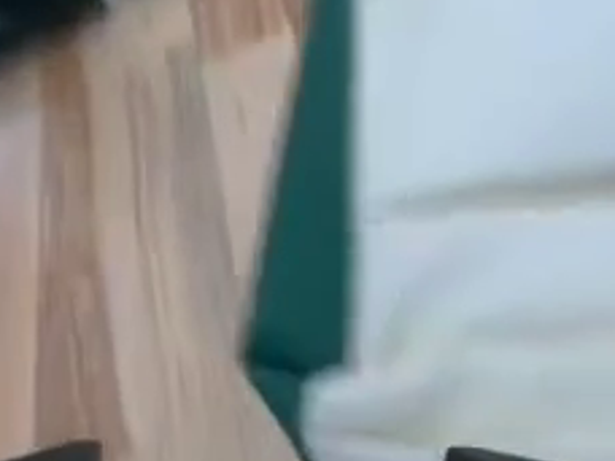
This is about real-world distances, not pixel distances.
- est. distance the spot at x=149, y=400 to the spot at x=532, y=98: 16.3 centimetres
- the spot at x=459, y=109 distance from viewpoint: 21.0 centimetres
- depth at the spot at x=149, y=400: 29.6 centimetres
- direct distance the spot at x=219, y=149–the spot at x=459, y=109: 17.0 centimetres
